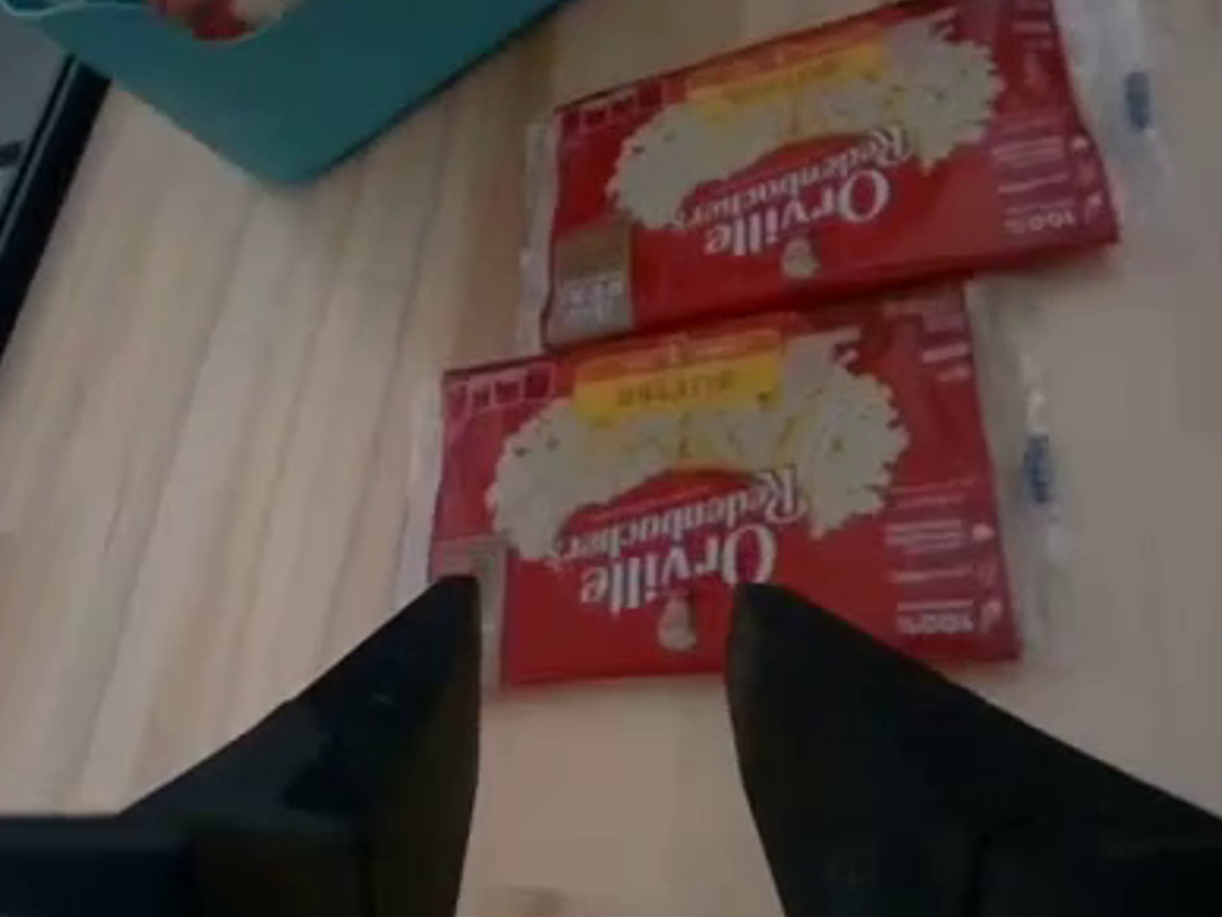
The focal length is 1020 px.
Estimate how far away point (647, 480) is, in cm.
28.0
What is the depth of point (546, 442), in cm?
29.9
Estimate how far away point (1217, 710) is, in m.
0.21
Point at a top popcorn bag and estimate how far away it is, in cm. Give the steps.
Location: (867, 155)
Opposite edges: (534, 211), (1124, 93)
Apparent span = √((1124 − 534)² + (211 − 93)²) = 602 px
Real span ≈ 17.5 cm
Depth = focal length × real span / apparent span = 1020 × 17.5 / 602 = 29.7 cm
